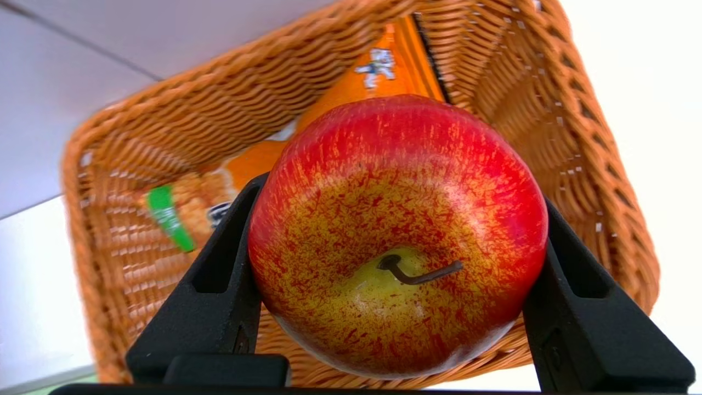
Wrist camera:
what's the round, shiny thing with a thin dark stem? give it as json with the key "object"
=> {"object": "apple"}
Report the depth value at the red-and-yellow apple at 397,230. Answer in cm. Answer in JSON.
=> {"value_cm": 7.4}
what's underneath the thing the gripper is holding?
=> a brown wicker basket
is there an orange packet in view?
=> yes, there's an orange packet partly hidden in the picture.
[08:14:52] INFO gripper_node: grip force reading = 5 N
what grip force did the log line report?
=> 5 N
